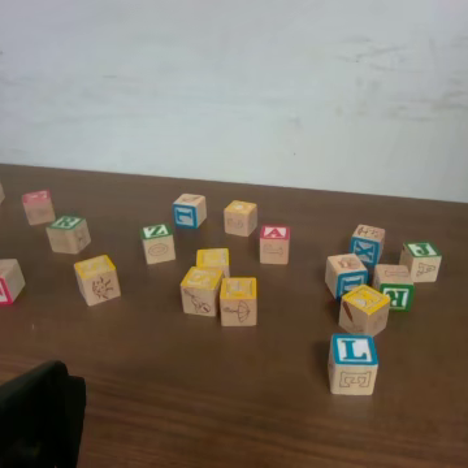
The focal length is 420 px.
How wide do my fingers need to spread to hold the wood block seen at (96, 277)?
Just about 1.3 in.
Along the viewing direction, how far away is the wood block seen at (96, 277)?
Looks like 14.8 in.
